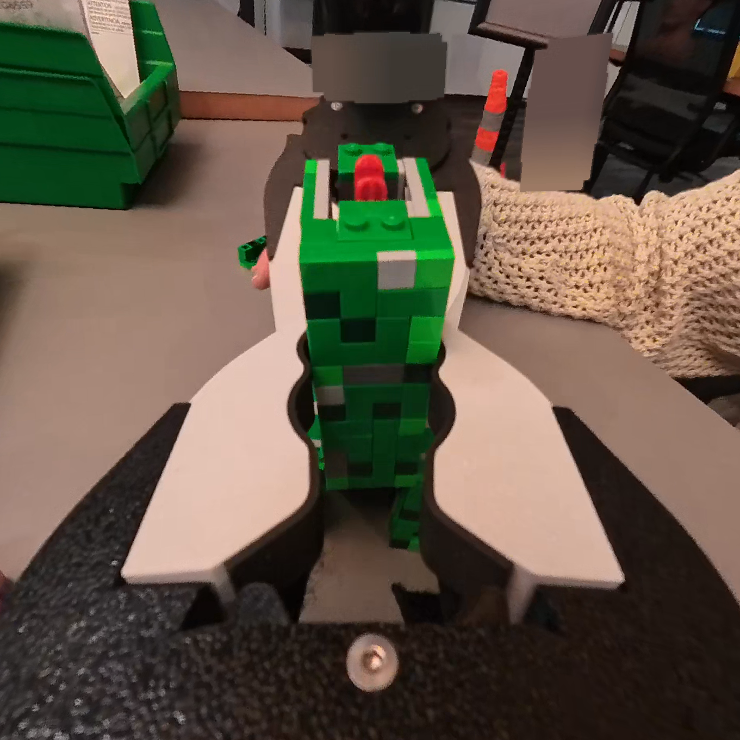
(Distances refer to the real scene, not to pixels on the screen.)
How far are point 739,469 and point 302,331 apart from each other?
0.917 feet

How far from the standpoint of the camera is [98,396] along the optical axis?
0.761ft

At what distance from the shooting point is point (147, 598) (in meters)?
0.060

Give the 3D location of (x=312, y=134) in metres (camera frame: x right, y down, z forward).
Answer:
(-0.029, -0.116, 0.211)

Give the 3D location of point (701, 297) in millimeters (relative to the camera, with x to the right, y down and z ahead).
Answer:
(247, -55, 327)

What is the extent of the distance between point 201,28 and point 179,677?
1213mm

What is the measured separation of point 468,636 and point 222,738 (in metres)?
0.028

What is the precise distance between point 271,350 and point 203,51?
89.5 cm

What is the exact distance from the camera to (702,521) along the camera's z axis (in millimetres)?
228

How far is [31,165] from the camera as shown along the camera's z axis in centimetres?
33.7

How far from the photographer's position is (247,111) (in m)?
0.596

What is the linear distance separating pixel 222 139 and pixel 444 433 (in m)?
0.576

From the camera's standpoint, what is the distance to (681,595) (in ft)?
0.202

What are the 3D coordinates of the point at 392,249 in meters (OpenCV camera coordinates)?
(0.004, -0.025, 0.089)

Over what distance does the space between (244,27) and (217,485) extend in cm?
129.8

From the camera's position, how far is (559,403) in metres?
0.277

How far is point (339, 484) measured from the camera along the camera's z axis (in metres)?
0.157

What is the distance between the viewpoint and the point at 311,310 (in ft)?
0.318
